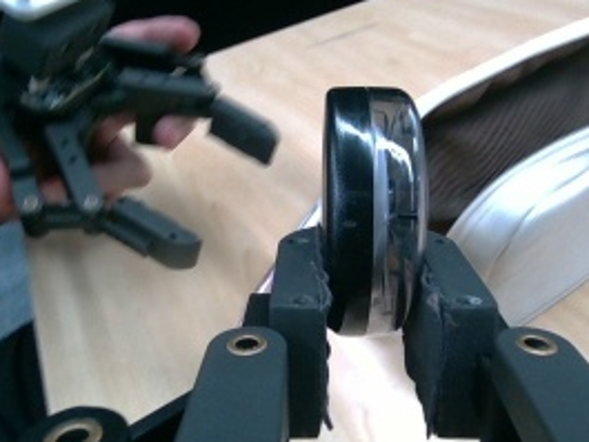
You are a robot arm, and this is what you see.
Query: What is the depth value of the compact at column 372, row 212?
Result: 8.4 centimetres
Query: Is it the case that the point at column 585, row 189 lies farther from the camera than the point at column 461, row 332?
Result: yes
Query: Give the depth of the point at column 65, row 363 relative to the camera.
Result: 26.0 centimetres
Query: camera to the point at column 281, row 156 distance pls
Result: 37.3 centimetres
